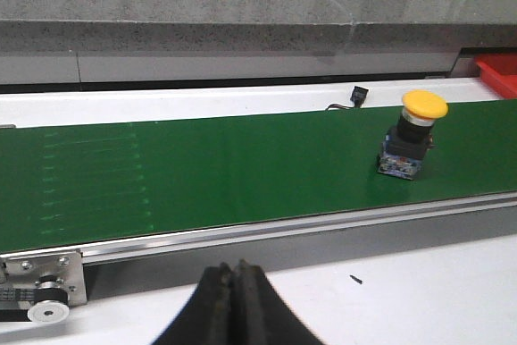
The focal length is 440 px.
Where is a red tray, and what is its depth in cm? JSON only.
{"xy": [497, 67], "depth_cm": 74.4}
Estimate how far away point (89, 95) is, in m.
0.581
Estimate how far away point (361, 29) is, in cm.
62.3
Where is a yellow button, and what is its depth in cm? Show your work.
Pixel: (422, 103)
Edges: (403, 98), (447, 110)
Span in pixels = √((447 − 403)² + (110 − 98)²) = 46 px
Actual span ≈ 3.9 cm
Distance from the camera = focal length × actual span ÷ span in pixels = 440 × 3.9 ÷ 46 = 37.3 cm
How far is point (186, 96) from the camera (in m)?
0.607
